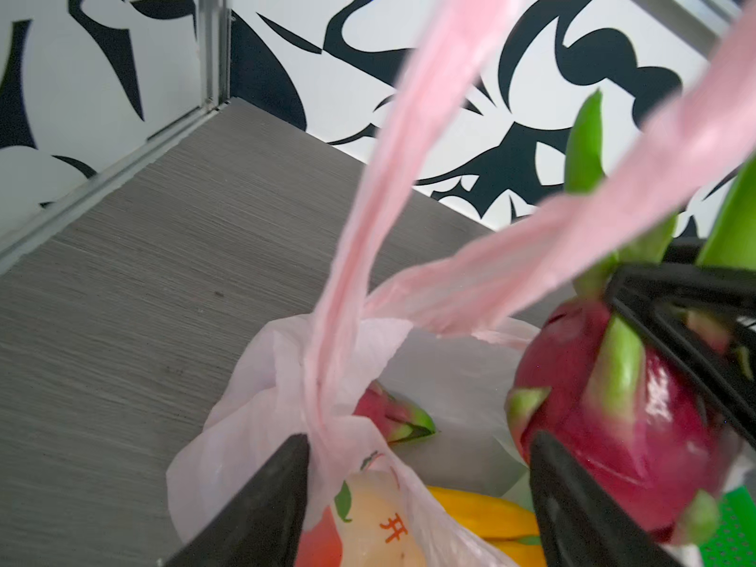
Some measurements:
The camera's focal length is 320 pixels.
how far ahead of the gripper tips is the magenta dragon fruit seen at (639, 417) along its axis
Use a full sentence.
The fingertips would draw even with the magenta dragon fruit seen at (639, 417) after a forward move of 1.5 centimetres.
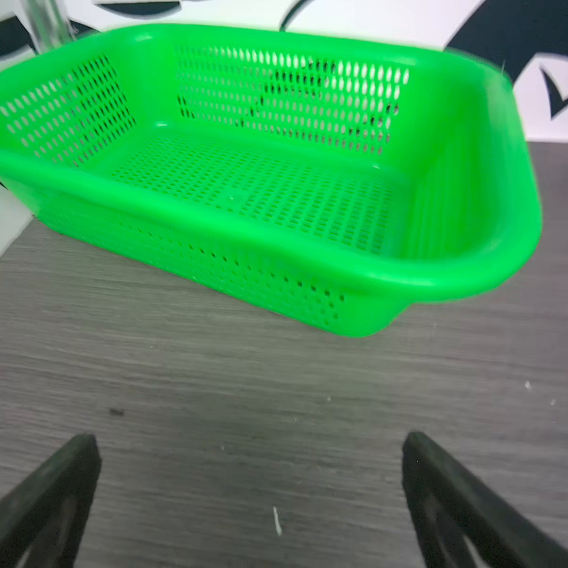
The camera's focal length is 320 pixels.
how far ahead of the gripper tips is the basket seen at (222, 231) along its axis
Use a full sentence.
The fingertips would draw even with the basket seen at (222, 231) after a forward move of 7.1 centimetres.
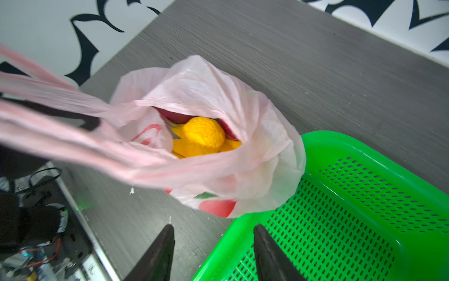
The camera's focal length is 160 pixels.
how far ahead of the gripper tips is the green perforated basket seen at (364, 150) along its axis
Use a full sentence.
The fingertips would draw even with the green perforated basket seen at (364, 150) after a forward move of 11.1 centimetres.
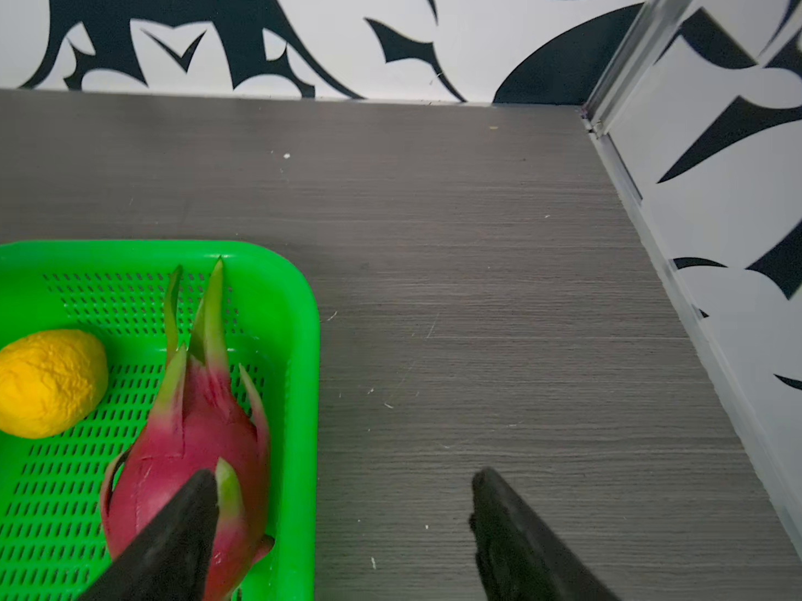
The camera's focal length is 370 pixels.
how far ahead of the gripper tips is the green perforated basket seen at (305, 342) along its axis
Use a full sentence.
The fingertips would draw even with the green perforated basket seen at (305, 342) after a forward move of 12.1 centimetres.
